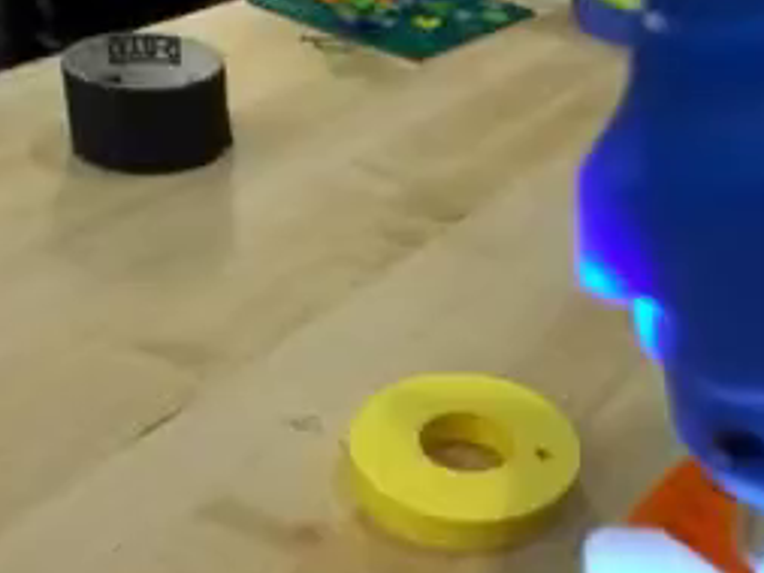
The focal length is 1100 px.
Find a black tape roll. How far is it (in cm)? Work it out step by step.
Pixel: (143, 79)
Edges: (67, 102), (224, 102)
Apparent size = 224 − 67 = 157 px
Physical size ≈ 8.0 cm
Depth = focal length × physical size / apparent size = 1100 × 8.0 / 157 = 56.1 cm
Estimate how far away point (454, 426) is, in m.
0.44
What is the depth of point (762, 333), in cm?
11.9
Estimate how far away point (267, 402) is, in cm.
45.2
